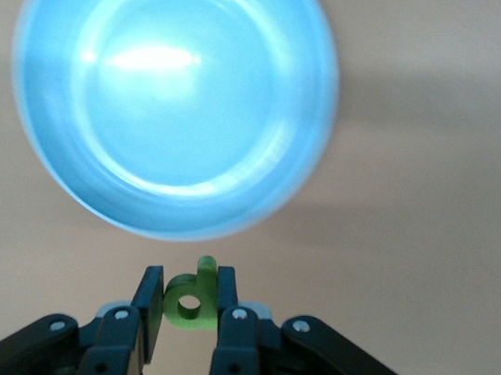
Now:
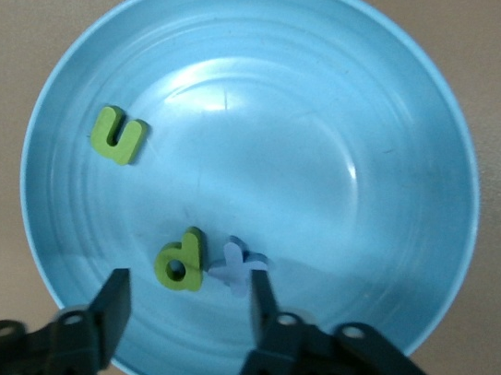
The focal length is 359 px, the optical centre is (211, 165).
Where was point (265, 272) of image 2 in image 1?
on the gripper
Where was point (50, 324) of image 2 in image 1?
on the gripper
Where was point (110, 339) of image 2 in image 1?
on the gripper
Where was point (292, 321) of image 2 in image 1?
on the gripper
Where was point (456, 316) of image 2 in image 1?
[354, 112]
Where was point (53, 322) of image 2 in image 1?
on the gripper
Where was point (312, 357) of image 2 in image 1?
on the gripper
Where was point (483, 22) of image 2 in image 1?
out of view
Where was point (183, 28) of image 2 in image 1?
out of view
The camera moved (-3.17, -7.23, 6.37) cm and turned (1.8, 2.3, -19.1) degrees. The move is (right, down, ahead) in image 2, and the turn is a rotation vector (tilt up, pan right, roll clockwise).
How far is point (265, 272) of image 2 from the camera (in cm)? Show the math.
Match in image 1: it moves with the camera, so can't triangulate
Depth ≈ 15.4 cm
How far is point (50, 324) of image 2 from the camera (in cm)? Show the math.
Match in image 1: it moves with the camera, so can't triangulate
Depth ≈ 11.3 cm
